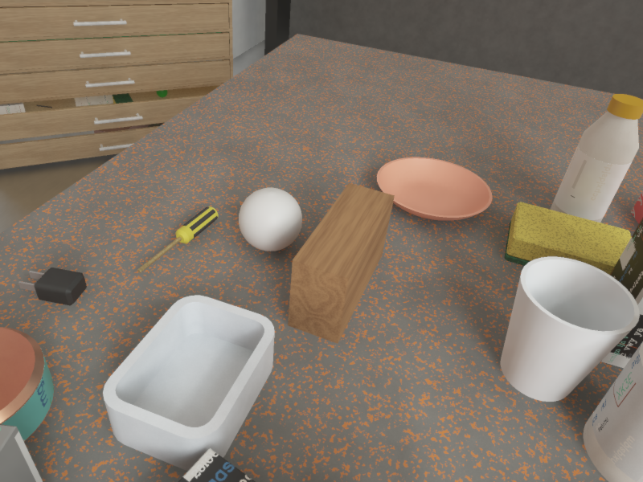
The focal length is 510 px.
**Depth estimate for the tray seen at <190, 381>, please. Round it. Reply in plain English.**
About 34 cm from the camera.

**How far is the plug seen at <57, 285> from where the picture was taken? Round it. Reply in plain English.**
Looks like 38 cm.

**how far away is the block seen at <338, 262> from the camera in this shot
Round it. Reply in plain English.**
Depth: 36 cm.

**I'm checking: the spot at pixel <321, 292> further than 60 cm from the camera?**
no

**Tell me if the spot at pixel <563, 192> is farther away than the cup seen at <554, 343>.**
yes

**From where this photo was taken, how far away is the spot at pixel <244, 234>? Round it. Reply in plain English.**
Around 44 cm.

